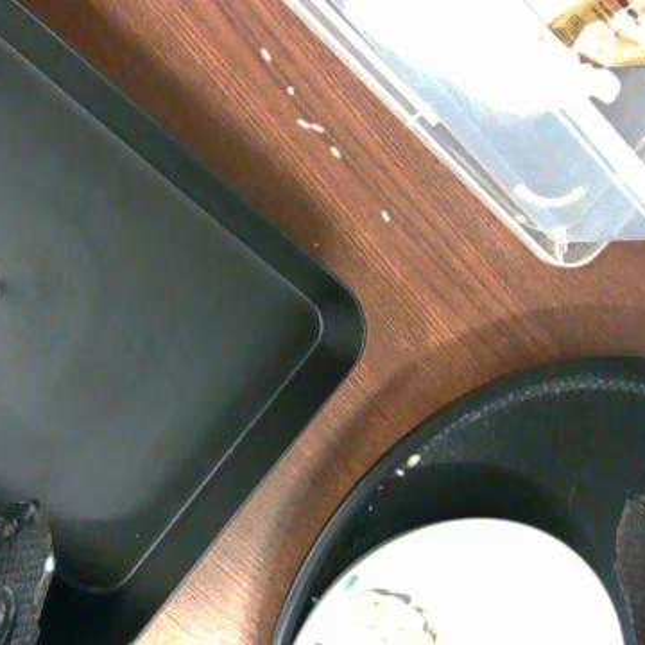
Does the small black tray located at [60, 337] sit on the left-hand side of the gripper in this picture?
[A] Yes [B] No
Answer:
[A] Yes
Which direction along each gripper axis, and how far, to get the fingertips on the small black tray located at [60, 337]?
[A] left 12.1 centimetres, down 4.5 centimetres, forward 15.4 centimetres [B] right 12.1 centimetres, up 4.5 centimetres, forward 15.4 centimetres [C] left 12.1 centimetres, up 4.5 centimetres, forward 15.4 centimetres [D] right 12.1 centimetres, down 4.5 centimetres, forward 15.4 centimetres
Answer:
[A] left 12.1 centimetres, down 4.5 centimetres, forward 15.4 centimetres
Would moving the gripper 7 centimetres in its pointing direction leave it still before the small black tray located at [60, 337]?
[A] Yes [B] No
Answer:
[A] Yes
